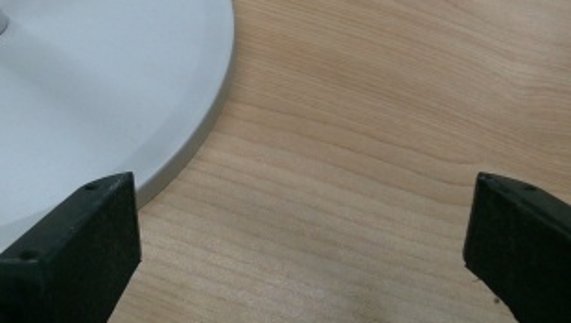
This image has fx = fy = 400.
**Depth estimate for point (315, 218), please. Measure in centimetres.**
roughly 14.3 centimetres

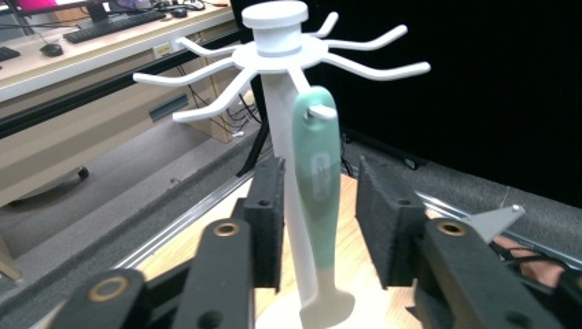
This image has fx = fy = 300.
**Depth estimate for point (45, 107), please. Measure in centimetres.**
roughly 84.9 centimetres

